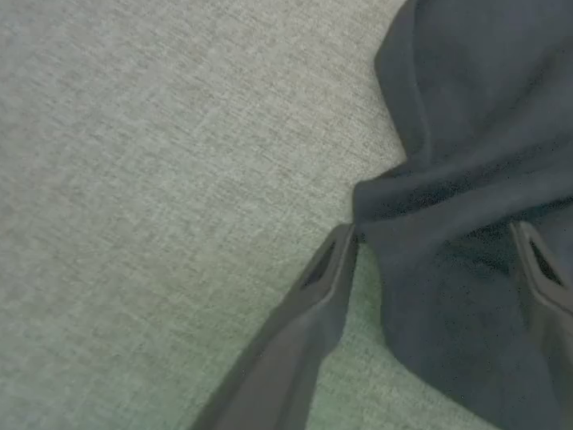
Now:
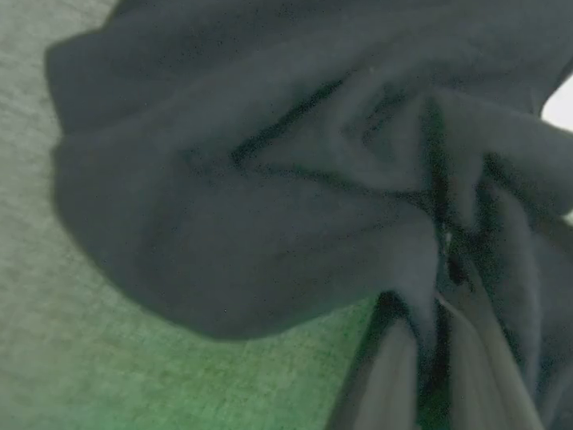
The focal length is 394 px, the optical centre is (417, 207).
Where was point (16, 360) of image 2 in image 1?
[315, 408]
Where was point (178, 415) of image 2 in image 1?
out of view
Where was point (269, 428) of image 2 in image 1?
out of view
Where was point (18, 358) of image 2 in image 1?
[316, 406]
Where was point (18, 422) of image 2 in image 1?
out of view
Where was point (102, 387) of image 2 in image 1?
out of view
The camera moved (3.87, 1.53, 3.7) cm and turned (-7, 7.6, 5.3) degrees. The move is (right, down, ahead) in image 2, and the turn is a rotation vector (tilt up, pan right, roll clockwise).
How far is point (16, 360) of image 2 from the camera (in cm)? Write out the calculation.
Same point in image 1: (315, 408)
Lens distortion: too large to triangulate
Depth ≈ 7.0 cm
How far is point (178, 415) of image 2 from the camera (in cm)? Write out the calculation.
Same point in image 1: out of view, so can't triangulate
Depth ≈ 7.8 cm
